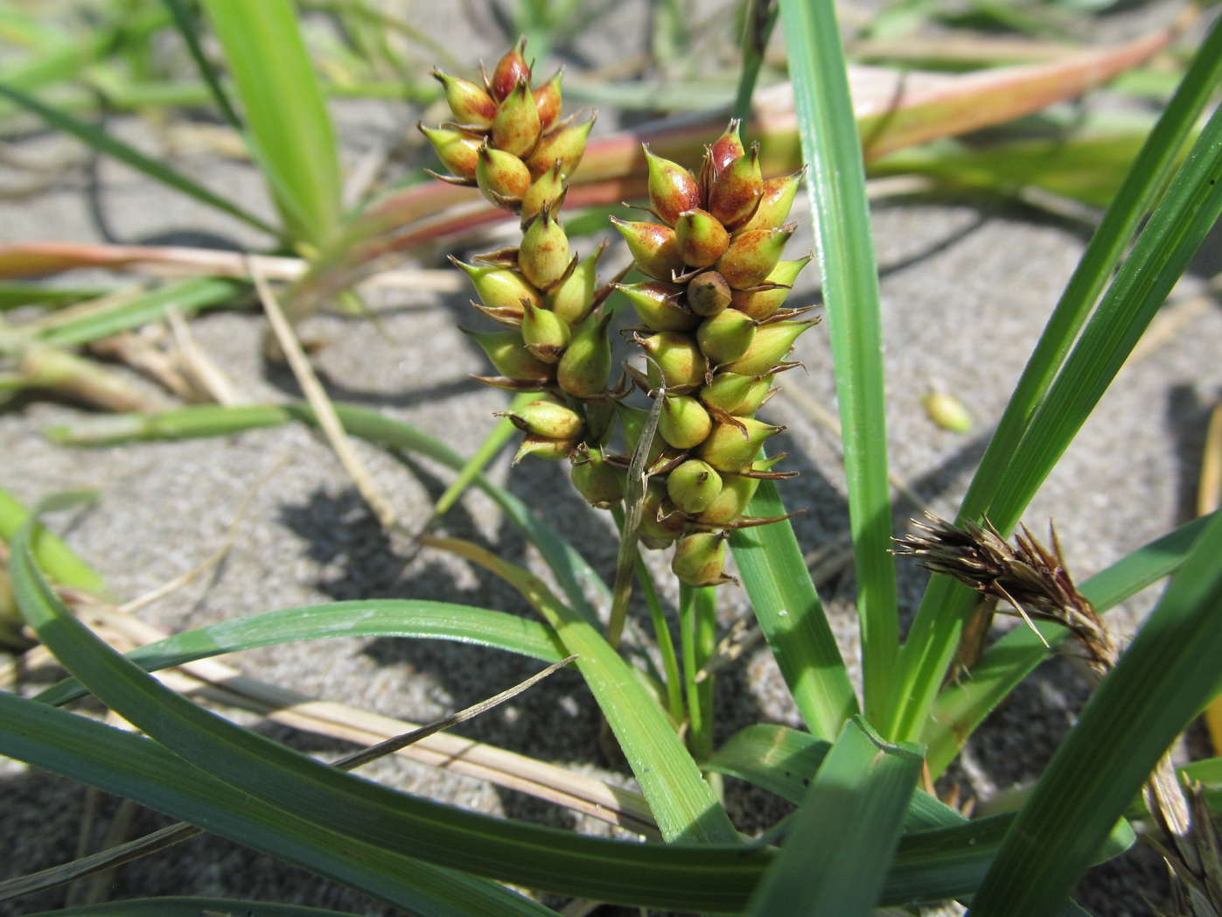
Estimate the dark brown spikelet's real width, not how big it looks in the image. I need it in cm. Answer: 0.6 cm
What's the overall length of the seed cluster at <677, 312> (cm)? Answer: 3.6 cm
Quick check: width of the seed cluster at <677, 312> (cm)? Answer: 2.2 cm
